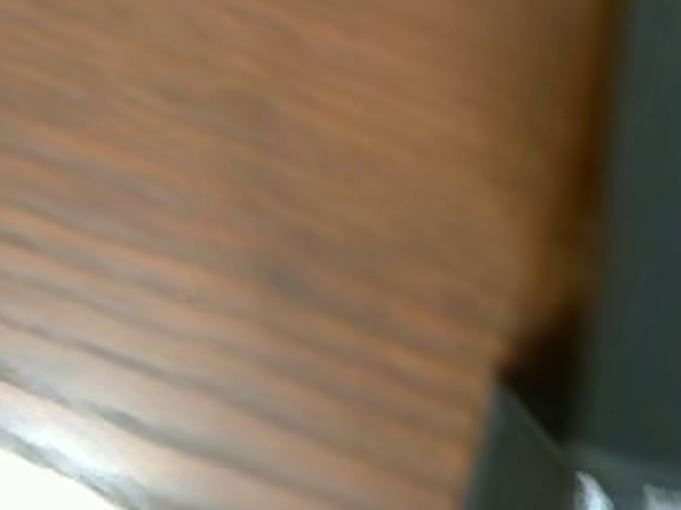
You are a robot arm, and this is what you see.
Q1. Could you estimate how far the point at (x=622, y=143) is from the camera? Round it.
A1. 17 centimeters.

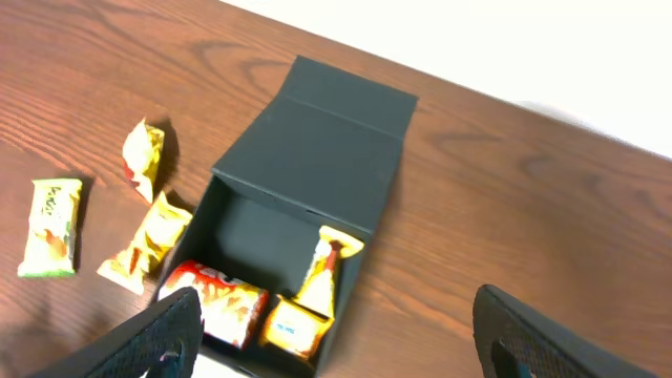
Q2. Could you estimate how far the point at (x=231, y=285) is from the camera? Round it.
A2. 39 centimeters.

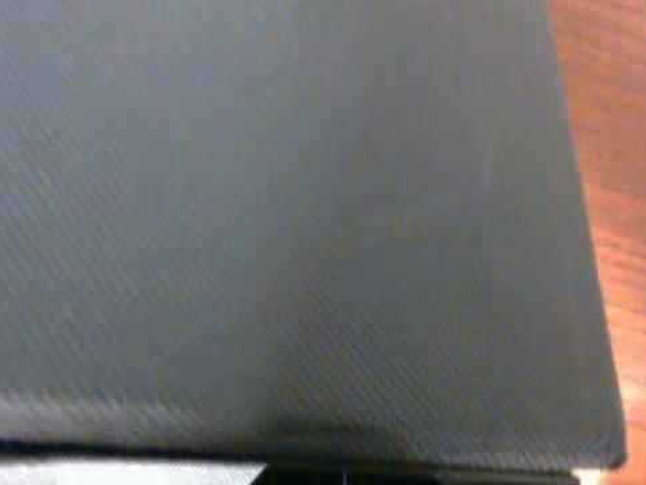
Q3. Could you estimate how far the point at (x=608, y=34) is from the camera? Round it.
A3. 14 centimeters.

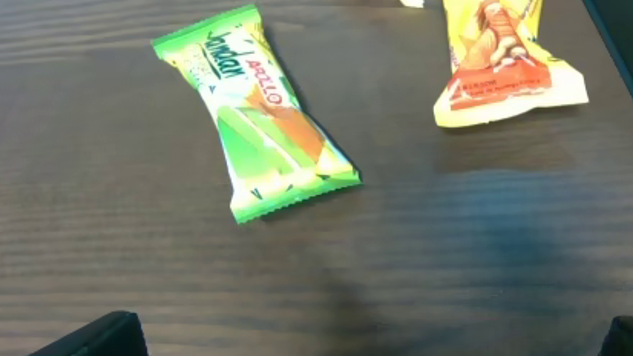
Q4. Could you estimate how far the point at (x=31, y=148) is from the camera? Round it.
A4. 29 centimeters.

